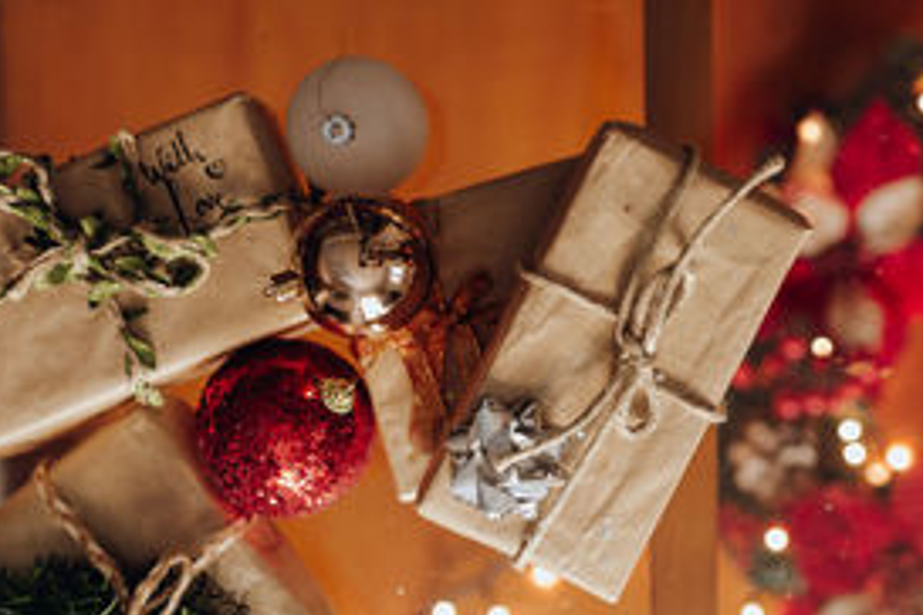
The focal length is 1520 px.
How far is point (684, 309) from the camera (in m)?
0.609
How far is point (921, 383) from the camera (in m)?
0.719
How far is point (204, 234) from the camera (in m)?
0.601
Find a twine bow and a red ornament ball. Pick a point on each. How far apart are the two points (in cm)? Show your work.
Twine bow: at (76, 261), depth ≈ 59.7 cm
Red ornament ball: at (285, 430), depth ≈ 59.5 cm
Gap across the image ≈ 10.6 cm
Depth gap = 59.7 - 59.5 = 0.2 cm
Straight-line distance = √(gap across the image² + depth gap²) = √(10.6² + 0.2²) = 10.6 cm
